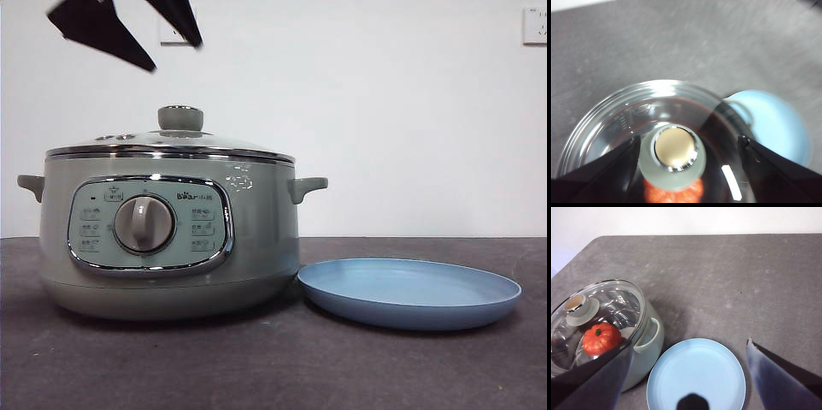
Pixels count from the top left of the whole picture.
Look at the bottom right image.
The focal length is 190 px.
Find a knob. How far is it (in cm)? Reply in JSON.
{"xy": [581, 310], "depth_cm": 35.3}
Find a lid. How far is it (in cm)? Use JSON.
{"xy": [614, 298], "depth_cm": 46.9}
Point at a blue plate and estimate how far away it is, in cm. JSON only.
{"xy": [695, 372], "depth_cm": 41.6}
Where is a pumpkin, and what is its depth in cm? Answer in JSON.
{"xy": [602, 338], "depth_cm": 40.1}
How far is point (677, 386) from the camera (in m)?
0.405
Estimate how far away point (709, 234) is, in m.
0.754
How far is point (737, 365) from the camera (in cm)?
38.9
